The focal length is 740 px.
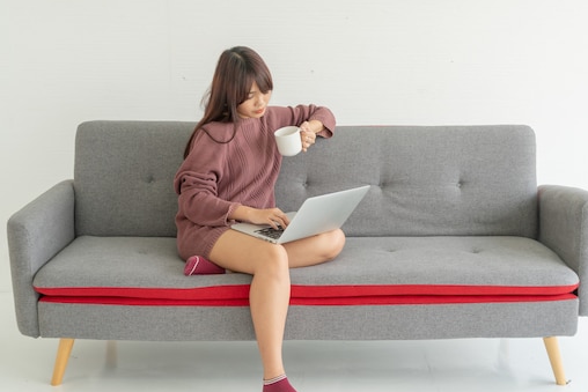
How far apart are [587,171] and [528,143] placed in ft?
2.26

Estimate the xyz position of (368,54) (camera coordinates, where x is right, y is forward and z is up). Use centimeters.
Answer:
(32, 323, 61)

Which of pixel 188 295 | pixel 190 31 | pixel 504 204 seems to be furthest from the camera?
pixel 190 31

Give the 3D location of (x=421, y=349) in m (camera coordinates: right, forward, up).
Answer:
(0.47, 2.69, -0.56)

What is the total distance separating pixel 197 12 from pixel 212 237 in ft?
4.03

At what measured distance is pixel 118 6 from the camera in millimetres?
3207

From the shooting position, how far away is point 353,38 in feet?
10.6

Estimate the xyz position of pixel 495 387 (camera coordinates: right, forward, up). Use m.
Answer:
(0.65, 2.36, -0.62)

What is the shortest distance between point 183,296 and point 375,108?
54.8 inches

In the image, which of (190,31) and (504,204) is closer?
(504,204)

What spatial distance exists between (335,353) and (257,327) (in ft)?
1.75

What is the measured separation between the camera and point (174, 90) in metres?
3.28

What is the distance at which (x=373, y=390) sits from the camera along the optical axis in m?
2.36

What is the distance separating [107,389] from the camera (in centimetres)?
241

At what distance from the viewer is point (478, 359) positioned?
2.60m

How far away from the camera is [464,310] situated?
89.7 inches

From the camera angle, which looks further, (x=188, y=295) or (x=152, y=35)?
(x=152, y=35)

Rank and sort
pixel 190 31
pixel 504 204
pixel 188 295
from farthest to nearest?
pixel 190 31
pixel 504 204
pixel 188 295

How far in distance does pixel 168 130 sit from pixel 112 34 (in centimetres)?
68

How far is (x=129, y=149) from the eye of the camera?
2803 mm

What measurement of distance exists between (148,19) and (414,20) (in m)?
1.14

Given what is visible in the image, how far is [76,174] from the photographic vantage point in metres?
2.81

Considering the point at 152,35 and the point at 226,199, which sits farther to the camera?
the point at 152,35
